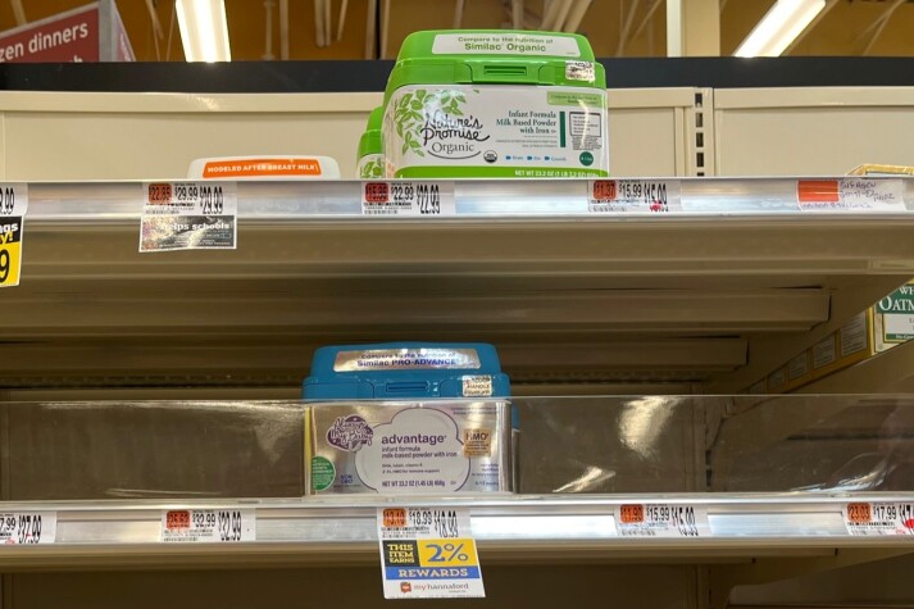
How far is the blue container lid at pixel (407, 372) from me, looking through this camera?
1.24 metres
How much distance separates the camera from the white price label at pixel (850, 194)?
1.19 metres
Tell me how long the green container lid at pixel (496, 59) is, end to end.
0.16 metres
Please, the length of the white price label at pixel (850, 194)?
0.08 metres
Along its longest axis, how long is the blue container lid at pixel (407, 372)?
0.15 metres
